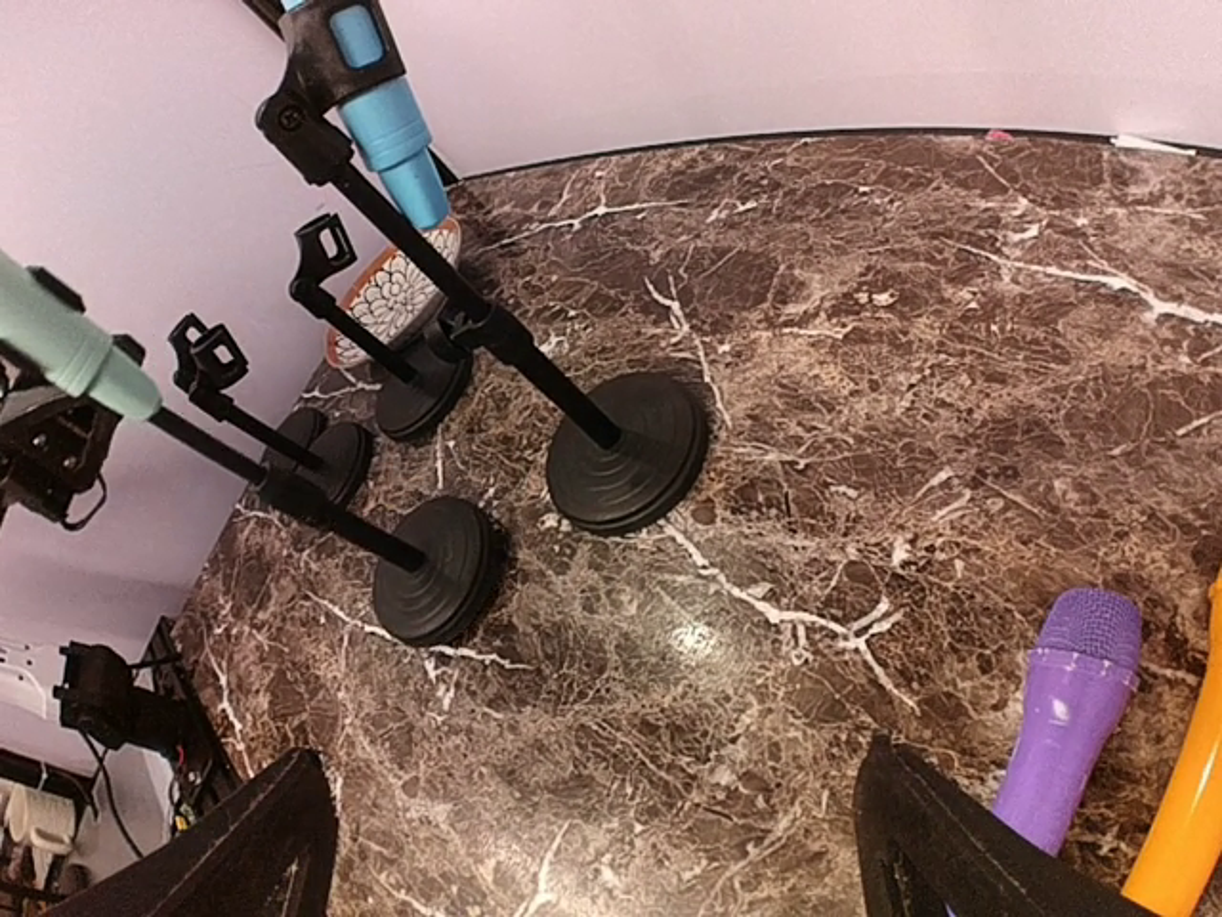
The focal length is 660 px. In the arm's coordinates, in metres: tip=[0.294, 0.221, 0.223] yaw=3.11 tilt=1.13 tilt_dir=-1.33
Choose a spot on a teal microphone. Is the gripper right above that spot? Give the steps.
Teal microphone: pixel (79, 358)
Where the gripper would land: (844, 818)
Error right in the picture: about -0.202 m
Error up in the picture: about 0.145 m
Picture right, in the arm's axes = (cos(yaw), sin(yaw)) = (cos(3.11), sin(3.11)) = (-1.000, 0.032)
Picture up, in the arm's axes = (-sin(yaw), cos(yaw)) = (-0.032, -1.000)
Move = error right * picture right + error up * picture up = -0.202 * (-1.000, 0.032) + 0.145 * (-0.032, -1.000) = (0.197, -0.151) m
New position = tip + move = (0.294, 0.221) + (0.197, -0.151) = (0.491, 0.070) m
Length of the move = sqrt(0.197^2 + (-0.151)^2) = 0.248 m
Lined up (within 0.02 m)? 0.248 >= 0.02, so no
